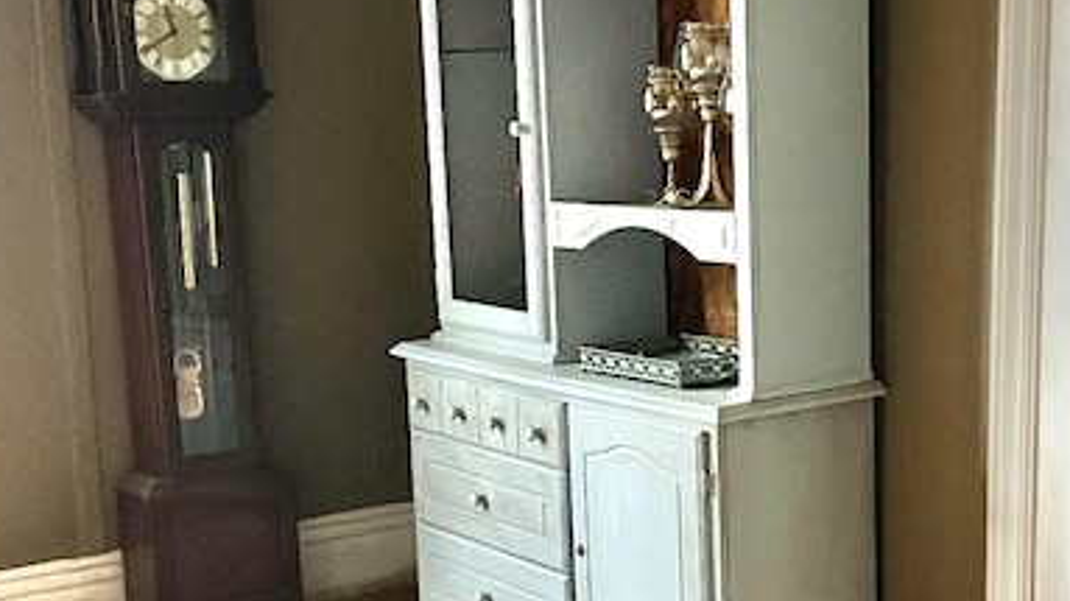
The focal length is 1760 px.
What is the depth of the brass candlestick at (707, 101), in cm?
350.0
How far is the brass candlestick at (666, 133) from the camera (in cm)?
360.2
